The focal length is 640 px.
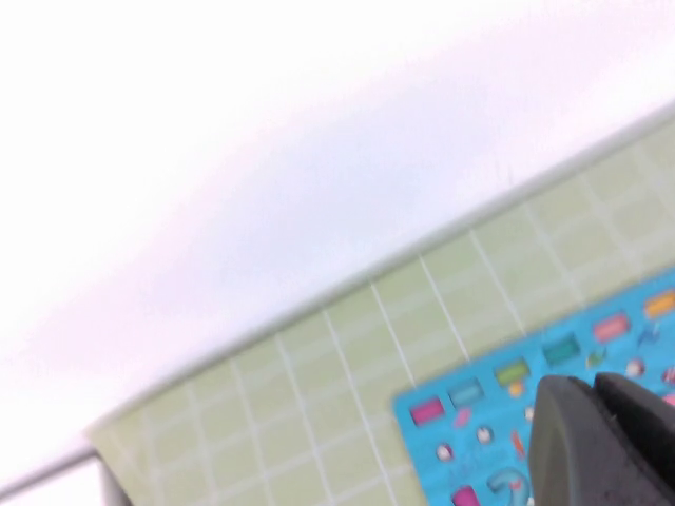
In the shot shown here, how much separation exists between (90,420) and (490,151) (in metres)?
0.46

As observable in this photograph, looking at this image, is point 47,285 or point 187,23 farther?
point 47,285

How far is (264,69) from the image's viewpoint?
1.294ft

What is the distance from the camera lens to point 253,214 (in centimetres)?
49.1

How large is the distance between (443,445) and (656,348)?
0.587 ft

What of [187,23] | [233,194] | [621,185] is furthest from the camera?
[621,185]

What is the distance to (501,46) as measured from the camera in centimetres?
44.4

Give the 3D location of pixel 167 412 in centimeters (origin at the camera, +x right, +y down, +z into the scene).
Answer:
(-16.5, 14.7, 61.8)

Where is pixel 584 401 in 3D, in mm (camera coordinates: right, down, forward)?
(38, 22, 100)

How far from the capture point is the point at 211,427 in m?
0.59

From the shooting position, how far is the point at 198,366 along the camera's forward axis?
0.62 meters

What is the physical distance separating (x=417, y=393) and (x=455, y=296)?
94 millimetres

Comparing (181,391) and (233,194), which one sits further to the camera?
(181,391)

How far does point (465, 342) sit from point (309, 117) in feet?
0.79

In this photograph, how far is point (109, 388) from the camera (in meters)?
0.60

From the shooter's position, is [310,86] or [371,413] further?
[371,413]

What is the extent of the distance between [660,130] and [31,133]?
0.51 metres

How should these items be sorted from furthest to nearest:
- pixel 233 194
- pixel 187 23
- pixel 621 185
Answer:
pixel 621 185, pixel 233 194, pixel 187 23

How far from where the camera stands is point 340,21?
15.24 inches

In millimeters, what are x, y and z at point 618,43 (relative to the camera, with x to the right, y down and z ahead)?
(206, -160, 480)

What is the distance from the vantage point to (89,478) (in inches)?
25.87

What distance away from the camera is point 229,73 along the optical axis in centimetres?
38.9

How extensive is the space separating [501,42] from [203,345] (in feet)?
1.21
